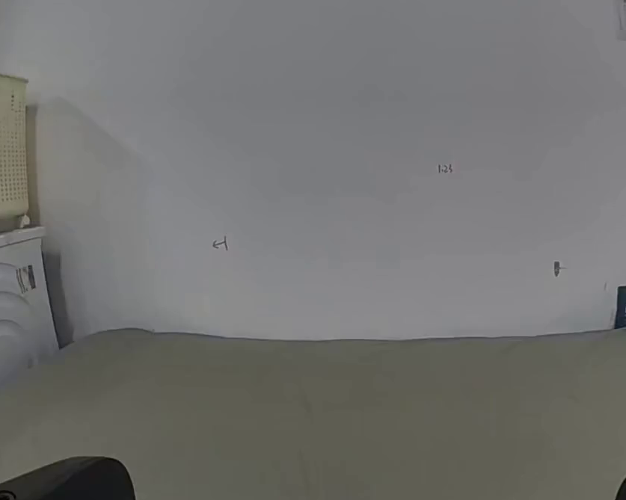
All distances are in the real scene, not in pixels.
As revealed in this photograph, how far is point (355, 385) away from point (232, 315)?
515 mm

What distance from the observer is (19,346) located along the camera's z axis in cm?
104.6

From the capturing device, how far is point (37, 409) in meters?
0.743

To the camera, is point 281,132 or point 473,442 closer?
point 473,442

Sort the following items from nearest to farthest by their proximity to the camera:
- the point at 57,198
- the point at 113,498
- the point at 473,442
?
the point at 113,498
the point at 473,442
the point at 57,198

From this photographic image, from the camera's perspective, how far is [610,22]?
3.050 ft

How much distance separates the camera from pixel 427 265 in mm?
1128

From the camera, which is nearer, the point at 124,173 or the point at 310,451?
the point at 310,451

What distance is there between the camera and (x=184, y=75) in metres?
1.159

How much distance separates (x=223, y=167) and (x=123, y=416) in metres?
0.713

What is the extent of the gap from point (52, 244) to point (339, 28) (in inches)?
45.35

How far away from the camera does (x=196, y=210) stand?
3.969 feet

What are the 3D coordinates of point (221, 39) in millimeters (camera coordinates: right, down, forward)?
(-281, -605, 1128)

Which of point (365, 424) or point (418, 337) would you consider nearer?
point (365, 424)

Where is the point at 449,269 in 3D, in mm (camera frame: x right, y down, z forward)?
(374, 52, 1120)

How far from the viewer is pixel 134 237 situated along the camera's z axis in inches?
49.42

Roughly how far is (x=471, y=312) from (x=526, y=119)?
570 mm

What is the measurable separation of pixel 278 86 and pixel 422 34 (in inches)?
16.50

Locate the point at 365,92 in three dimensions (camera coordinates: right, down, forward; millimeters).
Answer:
(132, -426, 1087)

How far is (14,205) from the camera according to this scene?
1.153 meters

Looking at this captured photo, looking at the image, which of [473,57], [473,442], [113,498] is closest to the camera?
[113,498]

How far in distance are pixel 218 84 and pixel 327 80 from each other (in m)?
0.313

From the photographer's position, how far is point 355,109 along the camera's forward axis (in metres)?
1.098
